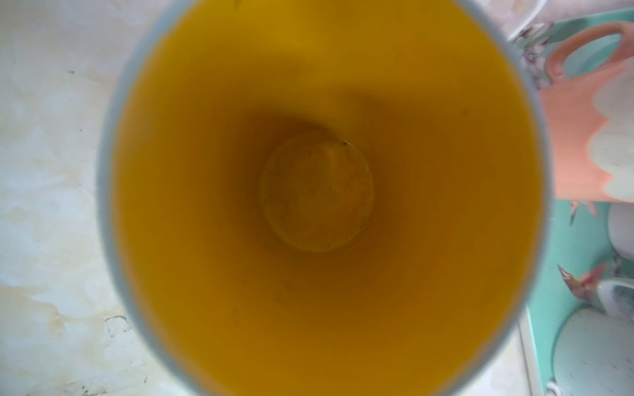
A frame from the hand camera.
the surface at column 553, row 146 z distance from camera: 15.5 centimeters
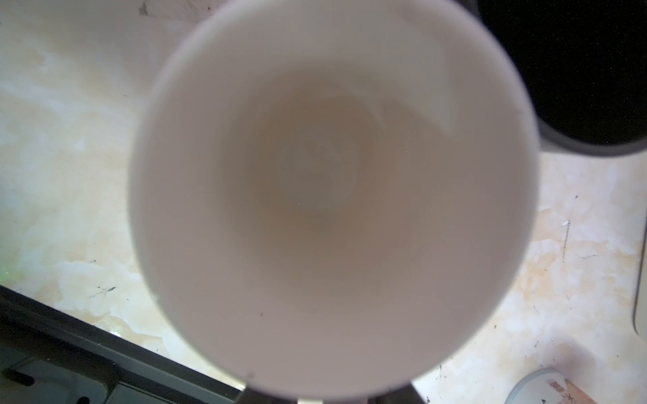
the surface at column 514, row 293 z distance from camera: 18.6 centimeters
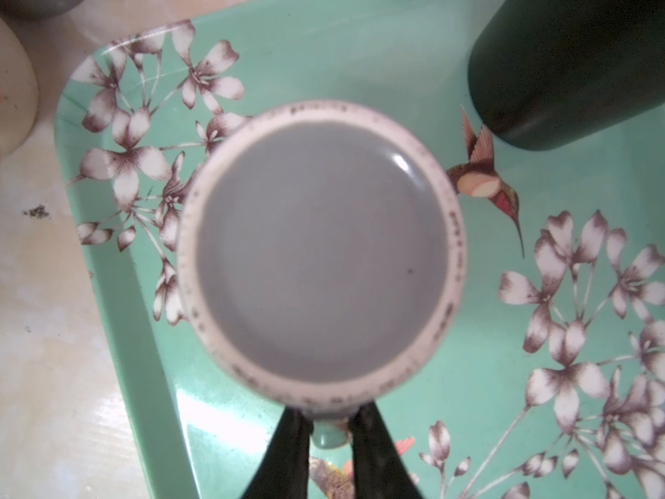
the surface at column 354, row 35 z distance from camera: 15.3 centimeters
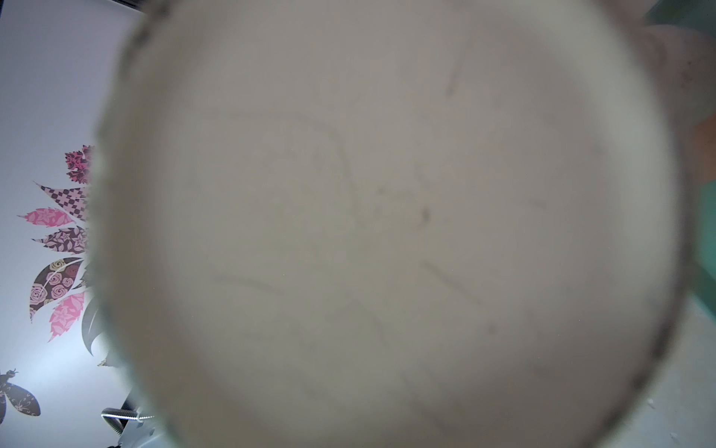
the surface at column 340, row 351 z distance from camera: 7.8 centimeters
